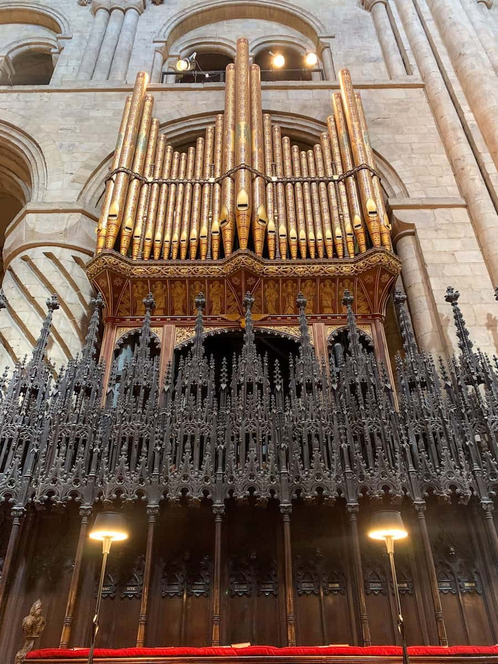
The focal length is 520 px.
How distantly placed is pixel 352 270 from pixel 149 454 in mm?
4130

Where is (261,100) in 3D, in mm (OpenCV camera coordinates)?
(271, -5020, 11234)

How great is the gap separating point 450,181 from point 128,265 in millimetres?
6501

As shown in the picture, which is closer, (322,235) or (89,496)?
(89,496)

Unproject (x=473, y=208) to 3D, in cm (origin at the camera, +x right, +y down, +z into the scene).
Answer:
(409, -224, 941)

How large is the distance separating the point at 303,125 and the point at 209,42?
5.08m

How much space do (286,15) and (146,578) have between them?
15307 mm

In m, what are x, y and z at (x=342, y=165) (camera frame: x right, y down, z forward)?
(1.74, -3.11, 9.66)

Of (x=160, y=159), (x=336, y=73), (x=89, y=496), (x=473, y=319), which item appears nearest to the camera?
(x=89, y=496)

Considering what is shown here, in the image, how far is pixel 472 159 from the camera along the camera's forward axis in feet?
33.1

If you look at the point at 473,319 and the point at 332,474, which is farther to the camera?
the point at 473,319

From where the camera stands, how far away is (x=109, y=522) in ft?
14.5

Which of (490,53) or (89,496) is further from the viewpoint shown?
(490,53)

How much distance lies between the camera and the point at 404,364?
6848 millimetres

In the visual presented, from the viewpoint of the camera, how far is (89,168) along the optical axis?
10.5 metres

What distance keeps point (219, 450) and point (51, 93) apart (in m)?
10.2

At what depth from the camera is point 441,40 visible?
12500 millimetres

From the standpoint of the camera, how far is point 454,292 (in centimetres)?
727

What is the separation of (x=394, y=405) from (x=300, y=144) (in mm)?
7601

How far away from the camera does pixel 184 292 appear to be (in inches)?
320

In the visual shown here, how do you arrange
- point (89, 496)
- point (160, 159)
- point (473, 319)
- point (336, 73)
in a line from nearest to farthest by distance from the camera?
point (89, 496) → point (473, 319) → point (160, 159) → point (336, 73)

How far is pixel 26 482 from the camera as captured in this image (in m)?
5.56

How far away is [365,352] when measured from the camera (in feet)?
23.7
